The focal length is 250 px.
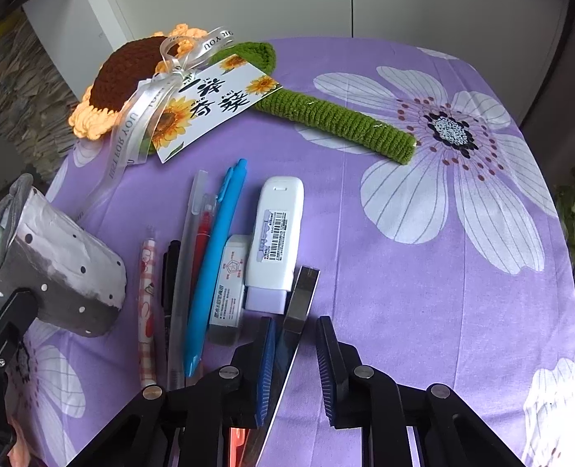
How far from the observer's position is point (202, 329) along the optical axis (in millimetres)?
118

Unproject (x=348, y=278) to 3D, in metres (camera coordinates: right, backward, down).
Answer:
(0.033, -0.134, 0.024)

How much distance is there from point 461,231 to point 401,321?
74 mm

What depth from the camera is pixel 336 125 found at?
0.553ft

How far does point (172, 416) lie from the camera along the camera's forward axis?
0.057 meters

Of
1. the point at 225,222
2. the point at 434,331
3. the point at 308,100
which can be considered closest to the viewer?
the point at 434,331

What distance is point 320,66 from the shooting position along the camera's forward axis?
24.2 centimetres

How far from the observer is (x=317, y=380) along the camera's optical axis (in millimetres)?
111

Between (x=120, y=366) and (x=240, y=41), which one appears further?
(x=240, y=41)

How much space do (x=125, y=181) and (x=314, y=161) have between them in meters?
0.169

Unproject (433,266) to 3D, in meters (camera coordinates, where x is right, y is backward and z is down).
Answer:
(0.085, -0.130, 0.017)

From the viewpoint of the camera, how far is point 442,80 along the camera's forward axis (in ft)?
0.715

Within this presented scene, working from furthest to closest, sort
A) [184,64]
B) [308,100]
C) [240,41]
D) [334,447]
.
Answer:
[240,41] → [184,64] → [308,100] → [334,447]

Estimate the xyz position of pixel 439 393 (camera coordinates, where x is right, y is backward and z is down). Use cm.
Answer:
(4.7, -5.7, 4.9)

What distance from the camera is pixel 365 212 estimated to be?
15.1cm

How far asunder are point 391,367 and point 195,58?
12.09 inches

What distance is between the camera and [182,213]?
169 millimetres

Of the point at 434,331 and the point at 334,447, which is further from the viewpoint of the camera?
the point at 434,331

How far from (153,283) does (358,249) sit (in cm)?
12.7

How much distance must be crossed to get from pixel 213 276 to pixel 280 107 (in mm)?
134

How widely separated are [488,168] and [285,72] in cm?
22.3

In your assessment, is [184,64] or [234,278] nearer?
[234,278]

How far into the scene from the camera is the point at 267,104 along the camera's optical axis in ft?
0.603
